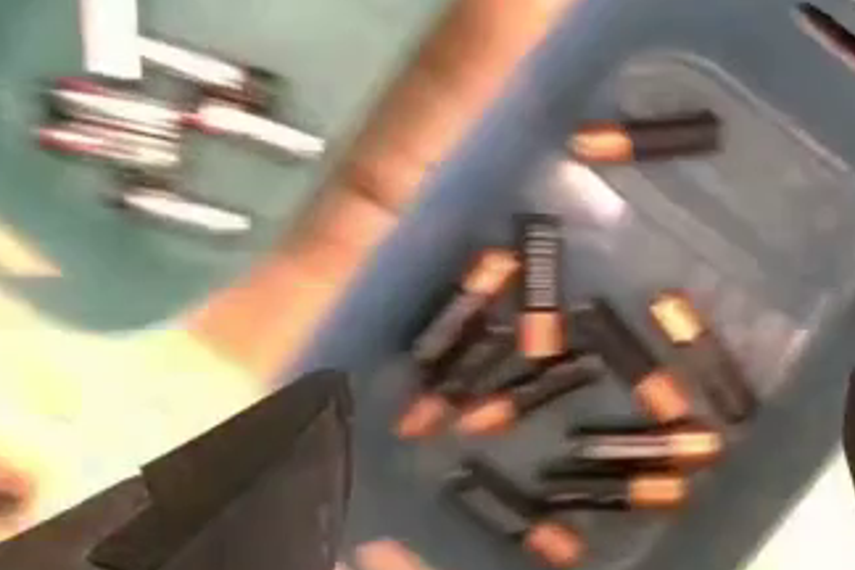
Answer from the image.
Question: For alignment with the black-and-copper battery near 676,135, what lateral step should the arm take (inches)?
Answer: right 1.7

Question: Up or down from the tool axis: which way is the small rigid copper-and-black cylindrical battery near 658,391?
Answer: down

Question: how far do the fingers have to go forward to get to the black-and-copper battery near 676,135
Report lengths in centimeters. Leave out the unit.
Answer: 18.9

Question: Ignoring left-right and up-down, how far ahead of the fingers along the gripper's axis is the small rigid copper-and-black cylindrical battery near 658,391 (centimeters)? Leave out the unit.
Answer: 15.8

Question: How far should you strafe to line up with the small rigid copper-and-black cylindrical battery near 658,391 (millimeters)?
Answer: right 37

